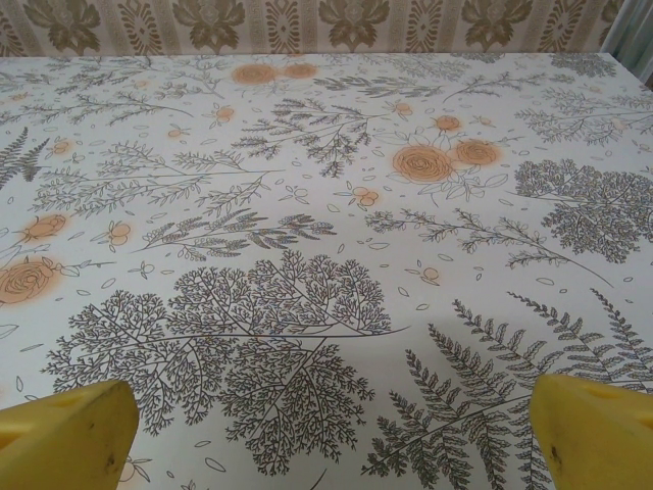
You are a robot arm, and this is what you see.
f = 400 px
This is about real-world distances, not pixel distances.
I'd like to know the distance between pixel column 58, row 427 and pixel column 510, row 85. 38.2 centimeters.
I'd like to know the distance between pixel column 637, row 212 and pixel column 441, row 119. 14.3 centimeters.
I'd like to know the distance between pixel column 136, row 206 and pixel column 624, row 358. 27.0 centimeters.
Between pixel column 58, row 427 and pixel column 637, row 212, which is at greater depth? Pixel column 637, row 212.
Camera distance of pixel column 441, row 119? 30.6 centimeters.
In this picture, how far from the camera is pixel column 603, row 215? 23.7 centimeters.
